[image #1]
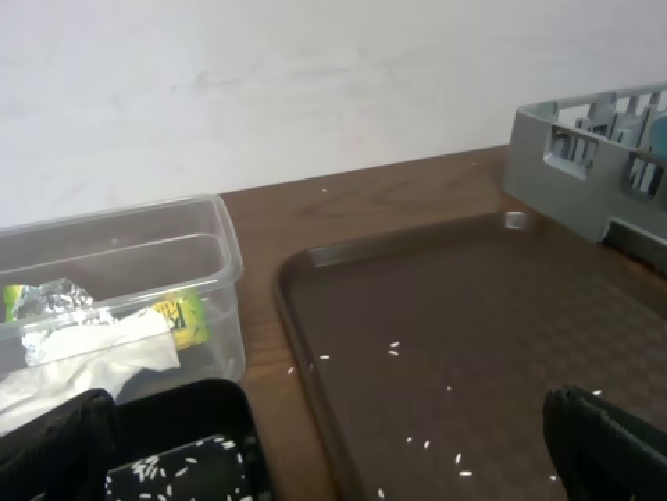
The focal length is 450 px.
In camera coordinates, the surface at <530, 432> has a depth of 0.273 m.
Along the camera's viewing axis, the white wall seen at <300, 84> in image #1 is 0.573 m out.
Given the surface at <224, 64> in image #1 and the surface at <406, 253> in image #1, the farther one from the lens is the surface at <224, 64> in image #1.
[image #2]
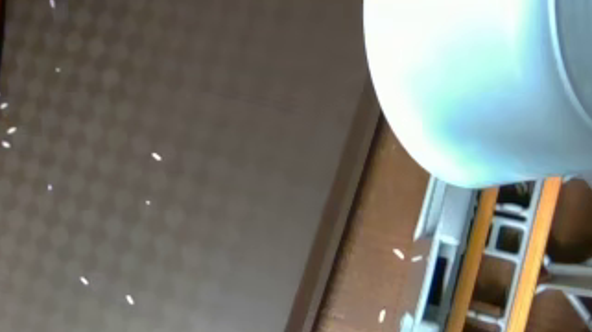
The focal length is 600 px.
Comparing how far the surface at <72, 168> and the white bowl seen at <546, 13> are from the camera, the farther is the surface at <72, 168>.
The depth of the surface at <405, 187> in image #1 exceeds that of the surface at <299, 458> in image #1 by 0.329 m.
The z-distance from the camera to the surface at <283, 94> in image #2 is 0.351 m.
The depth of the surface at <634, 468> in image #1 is 0.069 m.
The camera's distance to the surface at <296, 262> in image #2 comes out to 0.335 m.
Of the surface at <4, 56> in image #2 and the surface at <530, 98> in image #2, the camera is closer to the surface at <530, 98> in image #2.
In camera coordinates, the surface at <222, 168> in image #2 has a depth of 0.350 m.
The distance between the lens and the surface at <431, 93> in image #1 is 0.636 m.
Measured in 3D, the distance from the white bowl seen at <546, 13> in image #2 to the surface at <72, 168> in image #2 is 0.284 m.
